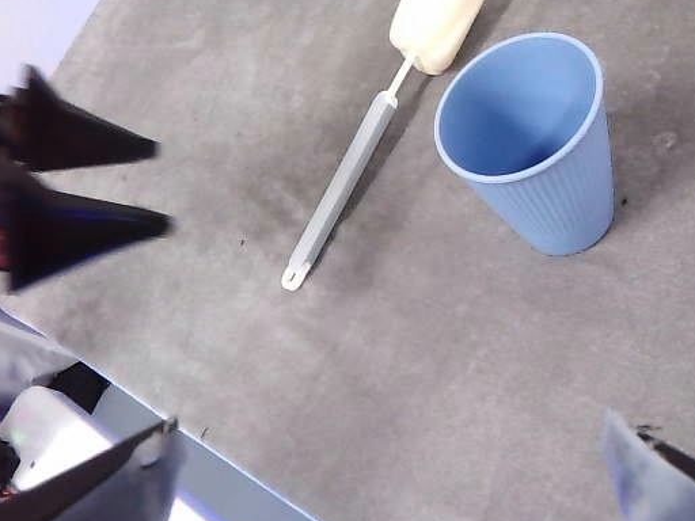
**Question:** Would the cup go between two walls 20 centimeters apart?
(1) No
(2) Yes
**Answer:** 2

**Question:** How long is the cup?
(1) 16.6 centimeters
(2) 34.0 centimeters
(3) 23.8 centimeters
(4) 11.6 centimeters
**Answer:** 4

**Question:** Of the brush and the cup, which sits deeper in the scene?
(1) the brush
(2) the cup
**Answer:** 1

